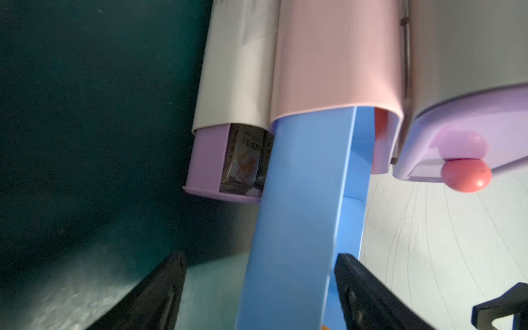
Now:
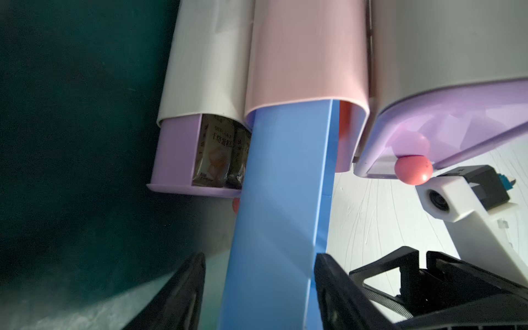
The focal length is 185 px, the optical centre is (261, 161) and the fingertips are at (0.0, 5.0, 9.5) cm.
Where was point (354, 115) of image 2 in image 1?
[390, 116]
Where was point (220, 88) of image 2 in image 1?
[247, 97]
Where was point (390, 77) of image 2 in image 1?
[427, 79]
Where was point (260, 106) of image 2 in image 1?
[283, 115]
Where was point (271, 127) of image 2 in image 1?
[292, 135]
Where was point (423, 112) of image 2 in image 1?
[472, 114]
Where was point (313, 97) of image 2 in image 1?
[336, 105]
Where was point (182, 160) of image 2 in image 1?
[212, 165]
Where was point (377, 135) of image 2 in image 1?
[416, 138]
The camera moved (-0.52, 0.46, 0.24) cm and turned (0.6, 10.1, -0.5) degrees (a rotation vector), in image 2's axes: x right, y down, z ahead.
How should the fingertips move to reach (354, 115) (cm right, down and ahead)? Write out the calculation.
In image 1: (390, 116)
Lens distortion: small, but non-square pixels can throw off triangulation
Estimated depth: about 10.7 cm
Right of the camera: about 5.4 cm
Down from the camera: about -2.5 cm
From the fingertips = (right, down, depth) - fingertips = (5.4, -2.5, 10.7) - (0.0, 5.0, 9.5) = (5.4, -7.5, 1.2) cm
Between the fingers? no
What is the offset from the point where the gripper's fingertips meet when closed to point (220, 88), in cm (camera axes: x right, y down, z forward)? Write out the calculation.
In image 1: (247, 97)
Lens distortion: small
Without the rotation = (247, 97) rotated by (-0.6, -10.1, 0.5) degrees = (214, 97)
Parallax in y = 97 - 88 = 9 px, too small to triangulate
Estimated depth: about 11.3 cm
Right of the camera: about -2.5 cm
Down from the camera: about -4.2 cm
From the fingertips = (right, down, depth) - fingertips = (-2.5, -4.2, 11.3) - (0.0, 5.0, 9.5) = (-2.5, -9.2, 1.8) cm
Between the fingers? no
